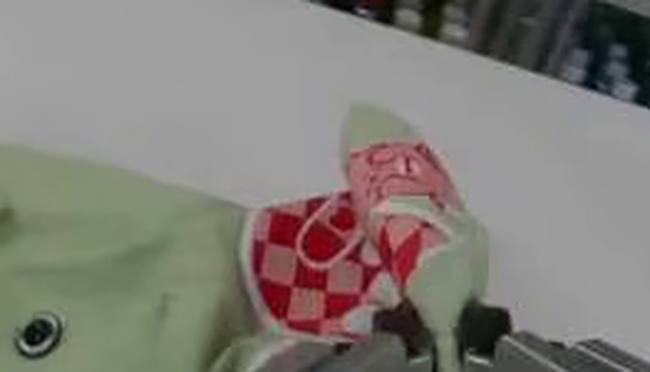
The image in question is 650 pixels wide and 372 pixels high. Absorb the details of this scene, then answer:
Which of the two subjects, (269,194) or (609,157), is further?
(609,157)

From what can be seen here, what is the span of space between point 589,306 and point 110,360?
0.765 feet

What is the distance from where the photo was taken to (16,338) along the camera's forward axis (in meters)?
0.298

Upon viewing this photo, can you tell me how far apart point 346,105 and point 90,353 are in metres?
0.237

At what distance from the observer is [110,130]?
16.35 inches

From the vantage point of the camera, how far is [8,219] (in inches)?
13.64

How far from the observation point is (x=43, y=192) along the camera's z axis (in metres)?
0.362

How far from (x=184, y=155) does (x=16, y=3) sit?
0.509 feet

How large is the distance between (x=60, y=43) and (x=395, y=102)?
197mm

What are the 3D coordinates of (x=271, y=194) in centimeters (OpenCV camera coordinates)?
(-2.5, 0.4, 40.8)

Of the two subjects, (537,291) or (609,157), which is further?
(609,157)

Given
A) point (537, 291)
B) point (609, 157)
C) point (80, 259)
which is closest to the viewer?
point (80, 259)

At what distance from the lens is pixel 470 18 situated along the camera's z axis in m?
1.257

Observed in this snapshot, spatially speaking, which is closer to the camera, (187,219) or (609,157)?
(187,219)

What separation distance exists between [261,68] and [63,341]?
237 millimetres

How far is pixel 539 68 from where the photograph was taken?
1.044 metres

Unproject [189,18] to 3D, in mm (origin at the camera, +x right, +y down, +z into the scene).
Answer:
(-85, -106, 520)

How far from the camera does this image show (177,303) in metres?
0.320

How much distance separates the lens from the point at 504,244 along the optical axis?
0.427 m

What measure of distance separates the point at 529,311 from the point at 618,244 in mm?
97

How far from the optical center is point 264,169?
42.3cm

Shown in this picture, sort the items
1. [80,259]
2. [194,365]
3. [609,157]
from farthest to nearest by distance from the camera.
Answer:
[609,157] > [80,259] > [194,365]

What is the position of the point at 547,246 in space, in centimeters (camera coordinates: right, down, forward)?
(11.9, 3.2, 43.4)
